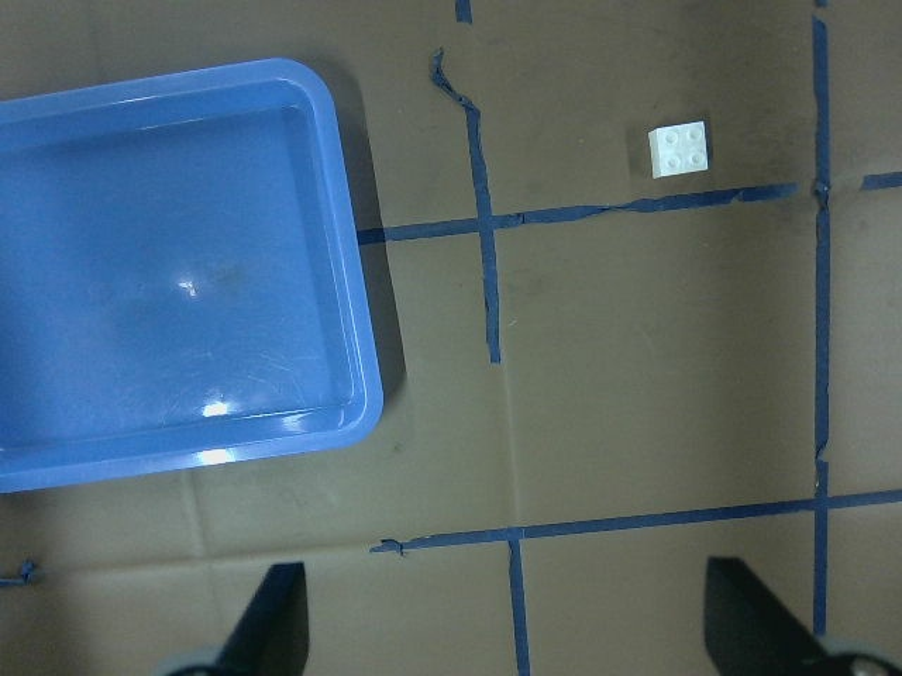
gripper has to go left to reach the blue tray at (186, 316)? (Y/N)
Y.
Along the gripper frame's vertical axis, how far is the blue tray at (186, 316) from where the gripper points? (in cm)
up 3.8
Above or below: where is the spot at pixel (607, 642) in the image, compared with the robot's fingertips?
Below.
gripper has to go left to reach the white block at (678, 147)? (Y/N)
N.
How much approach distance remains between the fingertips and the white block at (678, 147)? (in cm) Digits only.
29.2
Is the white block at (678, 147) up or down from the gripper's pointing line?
up
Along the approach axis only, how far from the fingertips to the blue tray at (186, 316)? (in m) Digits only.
0.325
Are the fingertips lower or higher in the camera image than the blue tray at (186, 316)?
Lower.
